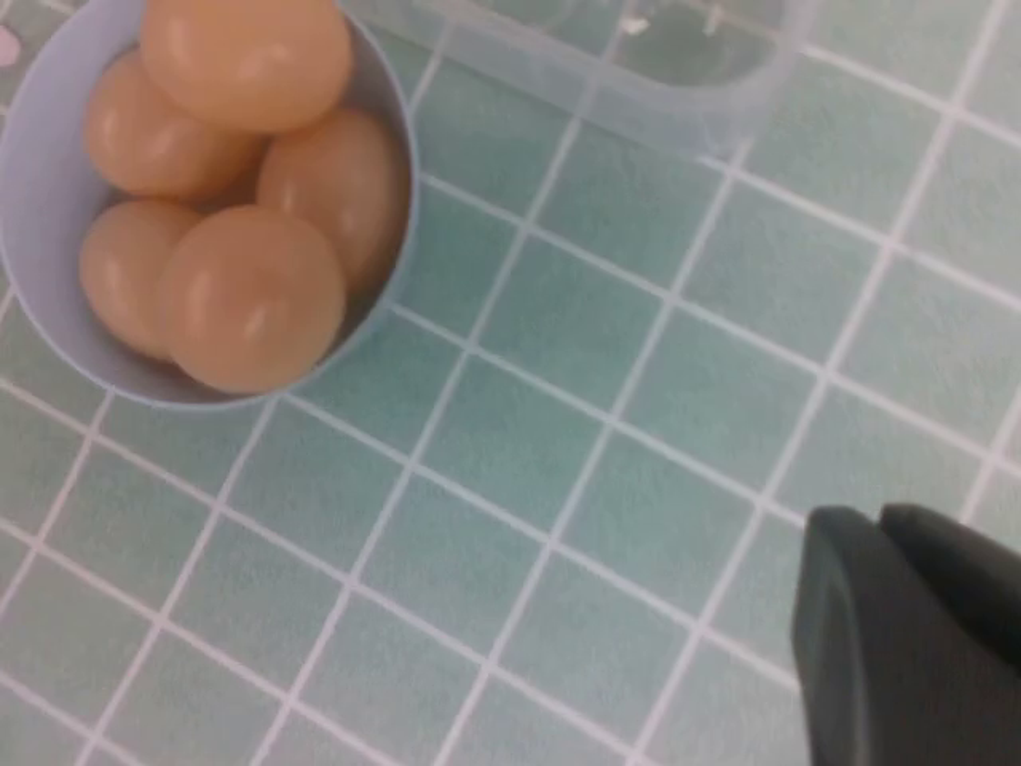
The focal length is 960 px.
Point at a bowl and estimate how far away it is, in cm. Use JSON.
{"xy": [55, 195], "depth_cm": 28.6}
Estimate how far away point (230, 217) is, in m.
0.241
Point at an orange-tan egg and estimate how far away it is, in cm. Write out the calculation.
Location: (130, 243)
Endpoints: (117, 337), (147, 201)
Apparent span = √((147 - 117)² + (337 - 201)²) = 139 px
Actual span ≈ 4.0 cm
Depth = focal length · actual span / apparent span = 960 · 4.0 / 139 = 27.6 cm
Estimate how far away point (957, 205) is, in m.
0.268
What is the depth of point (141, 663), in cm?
30.4
